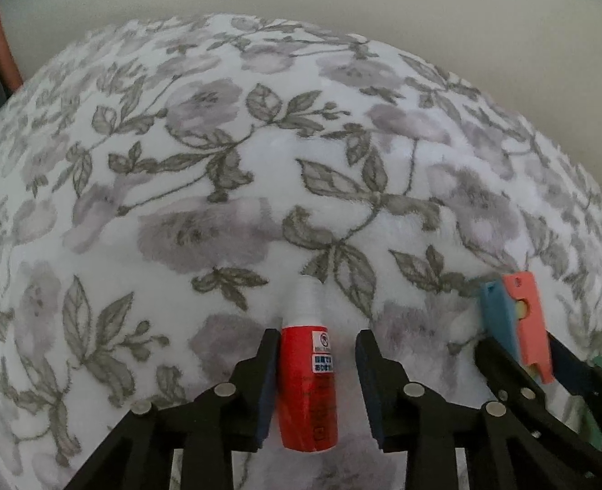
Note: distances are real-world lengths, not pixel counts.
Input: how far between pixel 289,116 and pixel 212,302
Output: I get 132 mm.
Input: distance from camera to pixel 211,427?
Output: 59 mm.
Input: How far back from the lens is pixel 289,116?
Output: Depth: 180 mm.
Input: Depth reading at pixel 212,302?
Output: Close to 126 mm.
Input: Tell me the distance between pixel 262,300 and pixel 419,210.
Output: The distance is about 101 mm.
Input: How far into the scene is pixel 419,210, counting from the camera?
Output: Maybe 151 mm.
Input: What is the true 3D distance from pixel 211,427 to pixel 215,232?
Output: Around 95 mm, point to point.
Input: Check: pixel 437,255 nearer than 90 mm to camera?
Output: No
